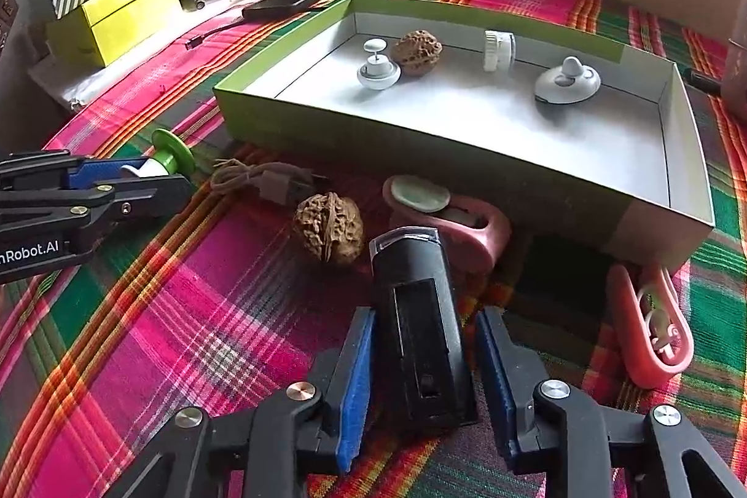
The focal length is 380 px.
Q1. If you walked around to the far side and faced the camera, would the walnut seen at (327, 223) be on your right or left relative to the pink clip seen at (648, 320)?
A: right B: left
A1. A

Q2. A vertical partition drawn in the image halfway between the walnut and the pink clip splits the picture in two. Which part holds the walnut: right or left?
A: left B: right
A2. A

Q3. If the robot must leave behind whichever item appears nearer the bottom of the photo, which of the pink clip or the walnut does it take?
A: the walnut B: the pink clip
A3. A

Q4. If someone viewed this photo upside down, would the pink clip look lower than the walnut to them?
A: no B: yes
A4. A

